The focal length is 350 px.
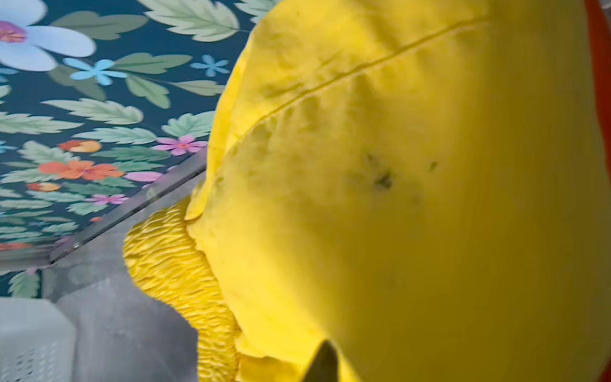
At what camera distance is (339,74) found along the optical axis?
0.357 ft

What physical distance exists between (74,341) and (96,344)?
2.90 inches

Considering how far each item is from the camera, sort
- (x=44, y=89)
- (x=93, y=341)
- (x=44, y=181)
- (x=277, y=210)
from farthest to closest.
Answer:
(x=93, y=341)
(x=44, y=181)
(x=44, y=89)
(x=277, y=210)

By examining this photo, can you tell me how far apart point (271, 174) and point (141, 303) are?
1.649ft

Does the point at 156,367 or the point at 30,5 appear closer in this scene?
the point at 30,5

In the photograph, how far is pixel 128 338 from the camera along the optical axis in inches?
22.58

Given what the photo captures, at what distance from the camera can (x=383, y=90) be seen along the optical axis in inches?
3.83

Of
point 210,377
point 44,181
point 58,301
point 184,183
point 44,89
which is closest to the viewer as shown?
point 210,377

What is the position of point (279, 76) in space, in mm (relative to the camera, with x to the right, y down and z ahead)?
(-8, -41, 132)

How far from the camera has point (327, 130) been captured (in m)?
0.104

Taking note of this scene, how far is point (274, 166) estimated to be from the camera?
111 mm

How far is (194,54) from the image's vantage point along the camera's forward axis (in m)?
0.289

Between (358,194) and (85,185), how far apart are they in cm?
56.0

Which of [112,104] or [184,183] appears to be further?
[184,183]

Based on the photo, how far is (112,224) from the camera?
0.678 metres

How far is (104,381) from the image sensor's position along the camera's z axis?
0.628m

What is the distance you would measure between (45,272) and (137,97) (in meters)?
0.735

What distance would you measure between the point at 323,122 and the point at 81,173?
0.493m

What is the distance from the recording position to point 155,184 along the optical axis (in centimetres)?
57.0

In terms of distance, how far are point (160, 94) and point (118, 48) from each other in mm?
66

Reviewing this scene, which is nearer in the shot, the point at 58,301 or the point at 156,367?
the point at 156,367

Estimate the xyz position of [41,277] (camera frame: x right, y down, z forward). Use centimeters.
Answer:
(-60.3, 18.3, 100.2)

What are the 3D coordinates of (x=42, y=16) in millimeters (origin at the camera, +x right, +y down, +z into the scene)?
(-157, -102, 245)
